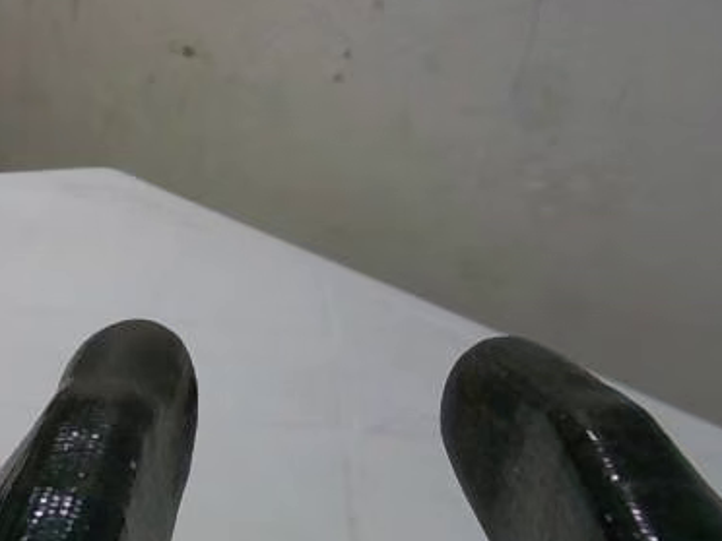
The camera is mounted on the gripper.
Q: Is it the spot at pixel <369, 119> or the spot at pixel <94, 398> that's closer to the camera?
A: The spot at pixel <94, 398>
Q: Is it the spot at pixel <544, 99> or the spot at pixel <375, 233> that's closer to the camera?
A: The spot at pixel <544, 99>
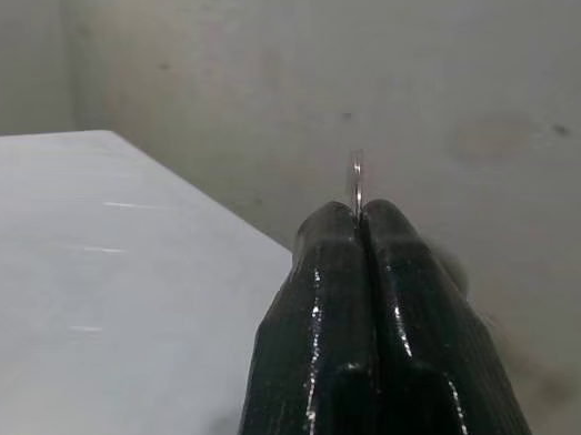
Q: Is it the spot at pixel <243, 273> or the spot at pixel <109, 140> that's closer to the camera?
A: The spot at pixel <243, 273>
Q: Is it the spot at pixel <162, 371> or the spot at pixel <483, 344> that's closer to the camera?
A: The spot at pixel <483, 344>
